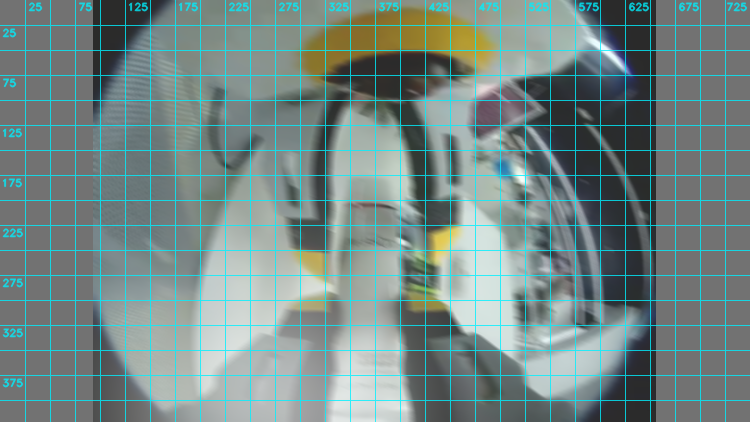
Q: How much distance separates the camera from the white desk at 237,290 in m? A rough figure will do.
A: 0.13
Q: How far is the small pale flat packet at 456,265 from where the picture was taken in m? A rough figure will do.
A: 0.35
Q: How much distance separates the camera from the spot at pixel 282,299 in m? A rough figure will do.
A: 0.15
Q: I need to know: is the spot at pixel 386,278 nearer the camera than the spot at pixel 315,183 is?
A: nope
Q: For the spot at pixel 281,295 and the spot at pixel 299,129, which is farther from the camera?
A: spot at pixel 281,295
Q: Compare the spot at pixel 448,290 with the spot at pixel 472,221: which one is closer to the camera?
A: spot at pixel 448,290
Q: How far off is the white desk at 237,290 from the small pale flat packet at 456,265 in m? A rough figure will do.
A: 0.38
